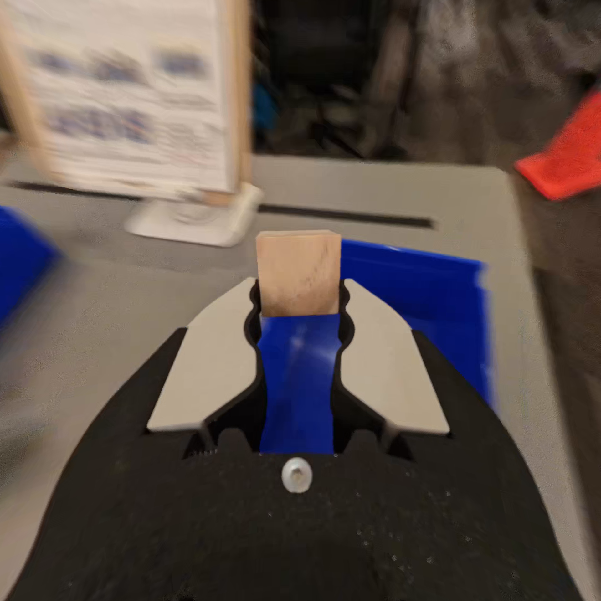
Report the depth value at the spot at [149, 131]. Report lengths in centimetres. 31.5
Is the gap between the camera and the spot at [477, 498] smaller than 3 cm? no
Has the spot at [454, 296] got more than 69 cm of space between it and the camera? no
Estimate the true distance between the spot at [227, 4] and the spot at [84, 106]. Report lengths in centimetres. 22.0
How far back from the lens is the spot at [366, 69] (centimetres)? 110.6
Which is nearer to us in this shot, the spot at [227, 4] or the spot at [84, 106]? spot at [227, 4]
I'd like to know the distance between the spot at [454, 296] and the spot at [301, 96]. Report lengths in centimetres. 147.7
